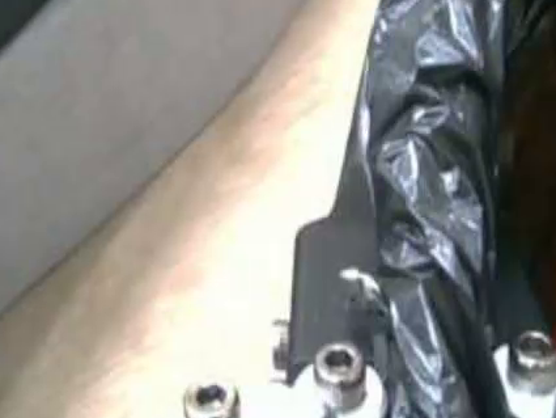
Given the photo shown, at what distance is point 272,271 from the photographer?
48.6 centimetres

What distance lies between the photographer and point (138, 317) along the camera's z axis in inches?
19.55

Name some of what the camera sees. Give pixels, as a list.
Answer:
- black bag liner (428, 239)

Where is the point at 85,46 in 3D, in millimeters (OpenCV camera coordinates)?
(-149, -95, 504)

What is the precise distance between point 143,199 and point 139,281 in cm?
7.7

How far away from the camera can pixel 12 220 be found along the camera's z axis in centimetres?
51.5

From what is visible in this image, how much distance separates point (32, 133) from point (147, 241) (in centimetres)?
11.2

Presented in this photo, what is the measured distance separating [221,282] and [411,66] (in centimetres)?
38.4

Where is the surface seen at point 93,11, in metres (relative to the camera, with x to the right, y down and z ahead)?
(-0.142, -0.115, 0.499)

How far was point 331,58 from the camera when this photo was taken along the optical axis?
61.8 cm

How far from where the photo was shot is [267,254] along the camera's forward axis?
497 millimetres

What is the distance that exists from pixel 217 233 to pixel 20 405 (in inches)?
6.91

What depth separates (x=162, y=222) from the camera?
55.0 cm

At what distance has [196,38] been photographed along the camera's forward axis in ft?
1.88

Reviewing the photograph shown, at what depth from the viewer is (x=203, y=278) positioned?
0.50 m
